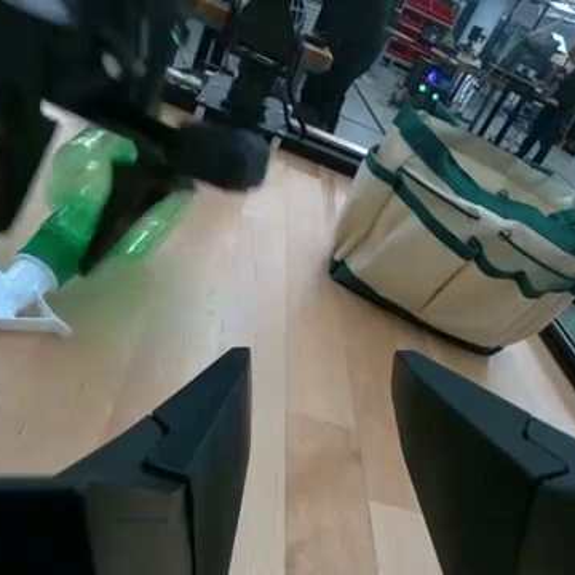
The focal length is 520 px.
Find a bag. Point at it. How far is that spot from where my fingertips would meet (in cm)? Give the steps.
Where the fingertips would meet: at (325, 374), depth ≈ 10.9 cm
Bag: at (473, 240), depth ≈ 38.1 cm
Ahead = object depth - fingertip depth = 38.1 - 10.9 = 27.2 cm
Right of the fingertips ≈ 13.6 cm
Down from the fingertips ≈ -5.3 cm
Straight-line distance = sqrt(ahead^2 + right^2 + down^2) = sqrt(27.2^2 + 13.6^2 + (-5.3)^2) = 30.9 cm
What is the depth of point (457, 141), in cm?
44.0
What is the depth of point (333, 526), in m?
0.259
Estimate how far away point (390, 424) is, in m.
0.342
